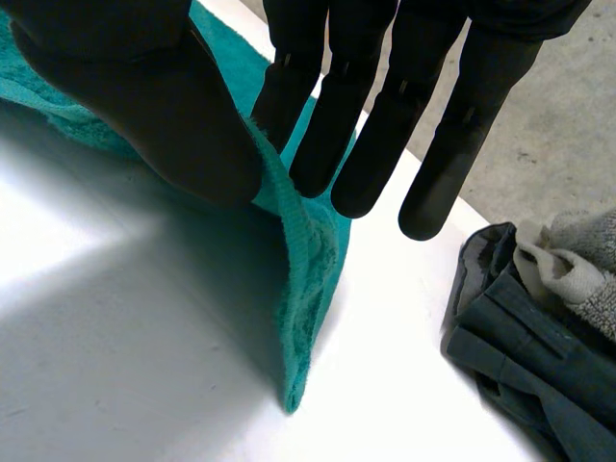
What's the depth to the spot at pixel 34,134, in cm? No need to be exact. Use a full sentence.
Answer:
Seen from the camera, the spot at pixel 34,134 lies at a depth of 17 cm.
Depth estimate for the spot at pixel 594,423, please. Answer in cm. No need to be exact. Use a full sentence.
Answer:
Seen from the camera, the spot at pixel 594,423 lies at a depth of 21 cm.
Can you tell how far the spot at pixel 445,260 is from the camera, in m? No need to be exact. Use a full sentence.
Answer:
In this image, the depth of the spot at pixel 445,260 is roughly 0.36 m.
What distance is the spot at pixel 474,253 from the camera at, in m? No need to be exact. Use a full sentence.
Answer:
Measured from the camera, the spot at pixel 474,253 is 0.37 m away.
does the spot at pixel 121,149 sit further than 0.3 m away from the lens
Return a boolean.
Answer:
False
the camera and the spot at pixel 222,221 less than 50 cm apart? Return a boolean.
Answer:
True
